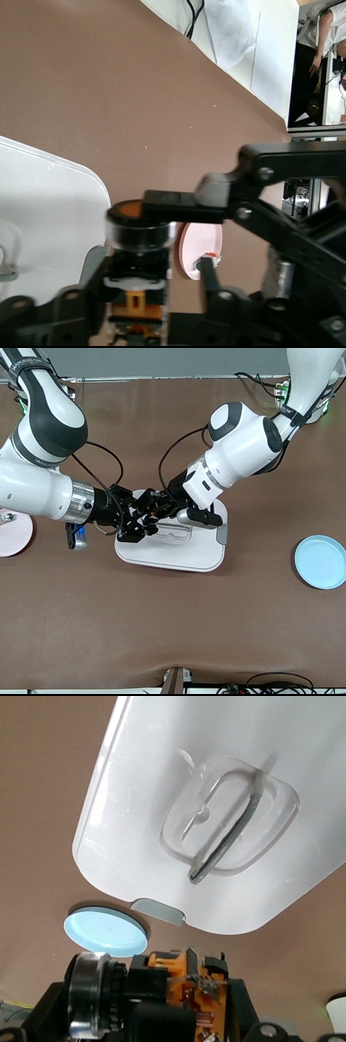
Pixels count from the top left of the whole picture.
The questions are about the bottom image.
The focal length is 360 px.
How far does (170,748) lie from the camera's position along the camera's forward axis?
0.872ft

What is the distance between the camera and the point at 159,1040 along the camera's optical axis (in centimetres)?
13.8

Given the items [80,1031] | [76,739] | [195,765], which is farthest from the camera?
[76,739]

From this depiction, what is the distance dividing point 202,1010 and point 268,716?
19.1 centimetres

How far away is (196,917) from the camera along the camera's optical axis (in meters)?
0.422

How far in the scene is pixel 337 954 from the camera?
71.6 centimetres

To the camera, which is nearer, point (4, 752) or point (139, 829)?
point (139, 829)

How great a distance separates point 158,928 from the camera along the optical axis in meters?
0.751

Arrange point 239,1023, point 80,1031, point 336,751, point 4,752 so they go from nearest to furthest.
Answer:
point 239,1023 → point 80,1031 → point 336,751 → point 4,752

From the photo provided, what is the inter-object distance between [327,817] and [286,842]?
42 mm

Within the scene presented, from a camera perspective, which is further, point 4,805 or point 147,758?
point 4,805

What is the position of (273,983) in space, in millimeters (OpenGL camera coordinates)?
(240, -274, -854)

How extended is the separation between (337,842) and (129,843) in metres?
0.190

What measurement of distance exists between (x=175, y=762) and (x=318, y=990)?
2.505ft

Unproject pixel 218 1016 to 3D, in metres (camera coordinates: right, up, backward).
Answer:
(0.018, -0.059, -0.144)

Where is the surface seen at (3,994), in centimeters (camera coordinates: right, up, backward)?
(-61.0, -45.2, -126.2)

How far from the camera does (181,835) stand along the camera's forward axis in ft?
1.096

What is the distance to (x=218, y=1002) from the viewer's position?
0.144 metres

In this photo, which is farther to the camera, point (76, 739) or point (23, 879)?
point (23, 879)

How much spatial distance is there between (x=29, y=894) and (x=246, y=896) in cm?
52.0

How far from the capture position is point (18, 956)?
0.984m

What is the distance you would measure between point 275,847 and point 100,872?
18.3 centimetres

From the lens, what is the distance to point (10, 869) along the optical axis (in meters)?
0.678
